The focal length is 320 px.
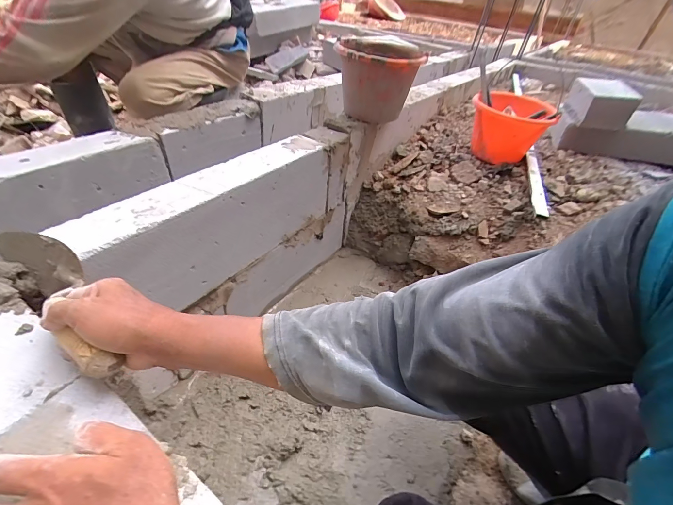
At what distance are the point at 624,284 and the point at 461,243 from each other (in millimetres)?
726

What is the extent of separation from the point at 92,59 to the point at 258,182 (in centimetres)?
85.7

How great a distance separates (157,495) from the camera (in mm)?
214

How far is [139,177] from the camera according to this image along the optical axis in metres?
0.733

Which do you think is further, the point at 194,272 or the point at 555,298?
the point at 194,272

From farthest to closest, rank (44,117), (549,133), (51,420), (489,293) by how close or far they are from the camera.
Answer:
1. (44,117)
2. (549,133)
3. (51,420)
4. (489,293)

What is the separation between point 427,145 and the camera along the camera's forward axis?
1.040 m

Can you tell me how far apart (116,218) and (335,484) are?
1.929 feet

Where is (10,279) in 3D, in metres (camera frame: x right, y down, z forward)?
(-0.384, 0.032, 0.382)

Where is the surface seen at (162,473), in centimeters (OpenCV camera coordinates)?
(-12.1, 15.4, 22.6)

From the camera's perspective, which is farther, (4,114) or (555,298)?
(4,114)

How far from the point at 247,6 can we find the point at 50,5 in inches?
18.03

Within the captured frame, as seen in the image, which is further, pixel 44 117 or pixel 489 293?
pixel 44 117

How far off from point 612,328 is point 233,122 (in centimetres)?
88.4

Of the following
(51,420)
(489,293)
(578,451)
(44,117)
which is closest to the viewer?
(489,293)

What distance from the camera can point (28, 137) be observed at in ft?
3.833

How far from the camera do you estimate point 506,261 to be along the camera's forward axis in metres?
0.273

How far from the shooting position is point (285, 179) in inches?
27.05

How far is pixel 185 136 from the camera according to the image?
777 millimetres

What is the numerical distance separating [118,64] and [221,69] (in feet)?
1.174

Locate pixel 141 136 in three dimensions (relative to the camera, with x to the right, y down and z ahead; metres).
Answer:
(-0.428, -0.254, 0.710)

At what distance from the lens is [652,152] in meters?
0.950

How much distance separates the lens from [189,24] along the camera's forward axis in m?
0.842
